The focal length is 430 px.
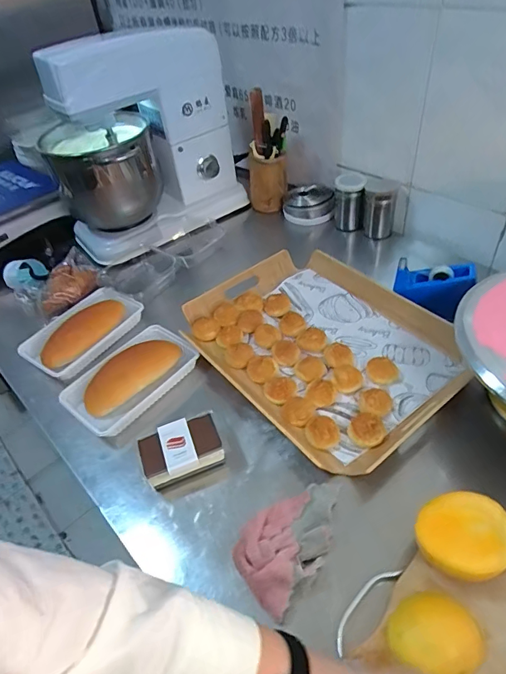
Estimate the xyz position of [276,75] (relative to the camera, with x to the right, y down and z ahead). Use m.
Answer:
(0.053, -0.586, 0.973)

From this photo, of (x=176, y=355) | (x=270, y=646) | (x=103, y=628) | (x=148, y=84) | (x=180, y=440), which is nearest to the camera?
(x=103, y=628)

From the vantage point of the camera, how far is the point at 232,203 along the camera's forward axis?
3.514 feet

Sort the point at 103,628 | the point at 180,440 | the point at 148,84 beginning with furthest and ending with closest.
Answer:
the point at 148,84 → the point at 180,440 → the point at 103,628

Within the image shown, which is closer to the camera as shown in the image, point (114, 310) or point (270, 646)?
point (270, 646)

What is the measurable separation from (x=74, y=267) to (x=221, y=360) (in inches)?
15.99

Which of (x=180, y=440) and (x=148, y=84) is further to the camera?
(x=148, y=84)

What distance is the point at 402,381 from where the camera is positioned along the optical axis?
65.9 cm

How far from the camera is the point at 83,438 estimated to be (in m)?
0.656

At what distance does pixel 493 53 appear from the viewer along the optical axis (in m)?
0.673

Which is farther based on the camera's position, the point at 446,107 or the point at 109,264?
the point at 109,264

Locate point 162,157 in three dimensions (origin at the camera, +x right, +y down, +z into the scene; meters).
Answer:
(-0.217, -0.431, 1.041)

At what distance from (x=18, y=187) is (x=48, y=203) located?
0.122 m

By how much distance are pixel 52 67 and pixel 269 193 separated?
49.8 centimetres

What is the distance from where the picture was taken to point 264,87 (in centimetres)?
101.6

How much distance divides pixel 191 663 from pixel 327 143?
38.87 inches

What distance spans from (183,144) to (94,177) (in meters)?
0.259

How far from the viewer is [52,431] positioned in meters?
0.679

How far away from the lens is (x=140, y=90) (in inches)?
33.59

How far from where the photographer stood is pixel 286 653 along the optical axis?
1.138 ft

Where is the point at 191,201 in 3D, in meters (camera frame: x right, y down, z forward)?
(-0.148, -0.327, 1.046)

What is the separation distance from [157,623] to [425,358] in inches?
21.47

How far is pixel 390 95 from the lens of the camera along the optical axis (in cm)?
81.8
